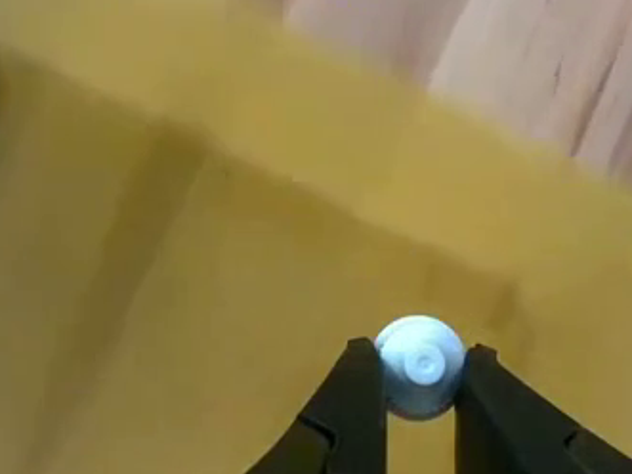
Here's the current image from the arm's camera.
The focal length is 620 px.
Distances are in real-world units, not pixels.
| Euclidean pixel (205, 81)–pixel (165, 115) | 1.4 cm. |
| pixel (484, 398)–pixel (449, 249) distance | 8.7 cm. |
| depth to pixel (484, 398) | 8.1 cm. |
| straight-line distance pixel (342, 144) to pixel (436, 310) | 5.1 cm. |
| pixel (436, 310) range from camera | 16.2 cm. |
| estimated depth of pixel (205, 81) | 17.2 cm. |
